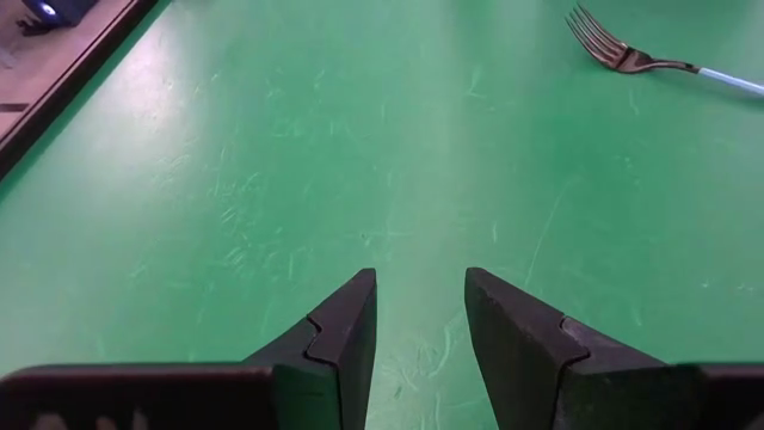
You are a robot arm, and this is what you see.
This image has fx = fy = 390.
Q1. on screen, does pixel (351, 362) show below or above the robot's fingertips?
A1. below

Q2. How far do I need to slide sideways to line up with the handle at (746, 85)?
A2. 213 millimeters right

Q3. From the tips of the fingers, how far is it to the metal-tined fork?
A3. approx. 266 millimeters

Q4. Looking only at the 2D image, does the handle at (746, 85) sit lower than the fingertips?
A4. no

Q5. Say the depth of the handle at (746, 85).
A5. approx. 237 millimeters

